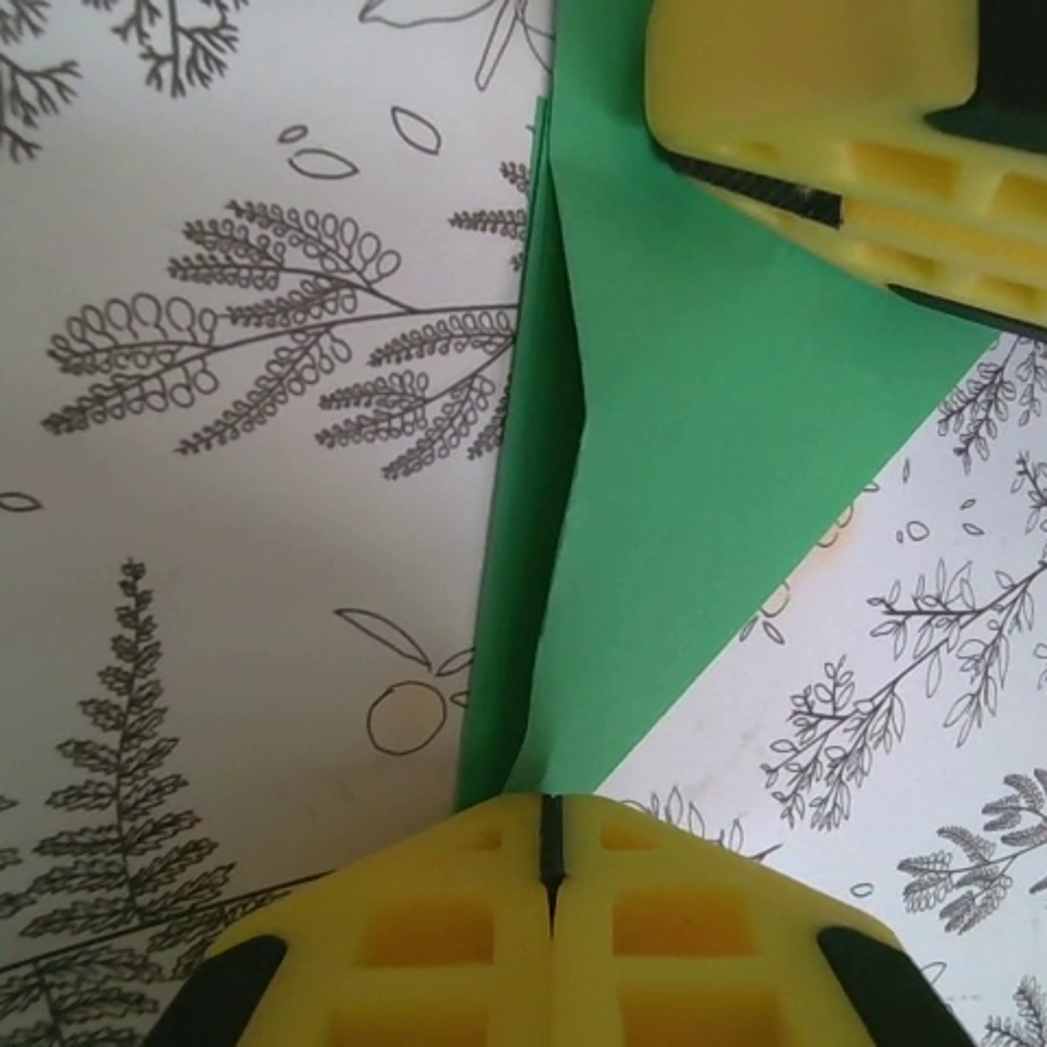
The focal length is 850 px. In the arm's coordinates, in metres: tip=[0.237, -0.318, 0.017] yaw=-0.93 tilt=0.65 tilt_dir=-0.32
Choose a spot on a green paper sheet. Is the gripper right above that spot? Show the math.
Green paper sheet: at (753, 380)
Going straight down, the gripper lands at: (532, 822)
Offset right in the picture ≈ 0.031 m
Offset up in the picture ≈ 0.050 m
Picture right, in the arm's axes = (cos(yaw), sin(yaw)) = (cos(-0.93), sin(-0.93)) = (0.598, -0.802)
Picture up, in the arm's axes = (-sin(yaw), cos(yaw)) = (0.802, 0.598)
Move = offset right × picture right + offset up × picture up = 0.031 × (0.598, -0.802) + 0.050 × (0.802, 0.598) = (0.059, 0.005) m
New position = tip + move = (0.237, -0.318) + (0.059, 0.005) = (0.296, -0.313) m
Length of the move = √(0.059² + 0.005²) = 0.059 m
Lined up (within 0.02 m)? 0.059 ≥ 0.02, so no
